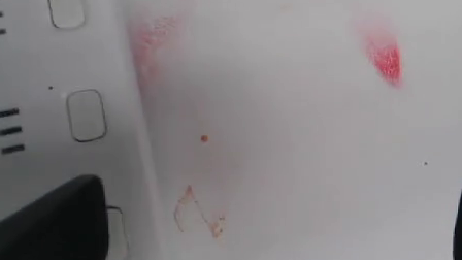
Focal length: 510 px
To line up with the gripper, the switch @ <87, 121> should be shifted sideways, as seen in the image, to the right.
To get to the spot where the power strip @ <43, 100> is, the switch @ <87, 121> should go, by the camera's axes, 1.5 centimeters to the left, 0.7 centimeters up and 0.1 centimeters back.
